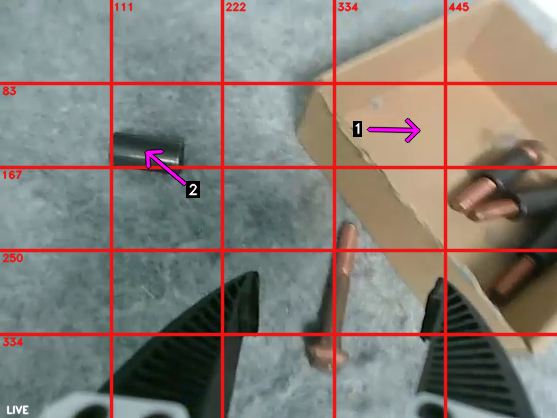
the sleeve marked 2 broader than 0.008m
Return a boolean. True
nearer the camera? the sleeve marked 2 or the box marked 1 The sleeve.
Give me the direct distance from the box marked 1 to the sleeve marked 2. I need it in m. 0.176m.
